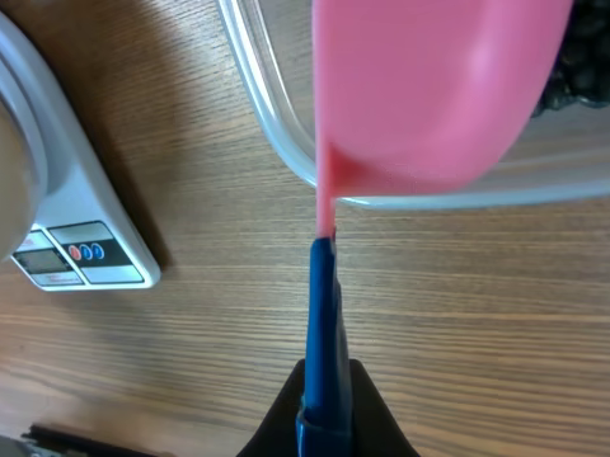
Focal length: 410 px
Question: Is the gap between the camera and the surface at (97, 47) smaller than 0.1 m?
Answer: No.

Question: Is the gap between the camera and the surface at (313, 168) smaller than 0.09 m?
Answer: No.

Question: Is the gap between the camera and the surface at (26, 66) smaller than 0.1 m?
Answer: No.

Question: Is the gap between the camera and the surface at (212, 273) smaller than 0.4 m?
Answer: Yes.

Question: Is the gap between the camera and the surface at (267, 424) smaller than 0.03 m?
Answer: No.

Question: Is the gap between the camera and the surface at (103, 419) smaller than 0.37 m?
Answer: No.

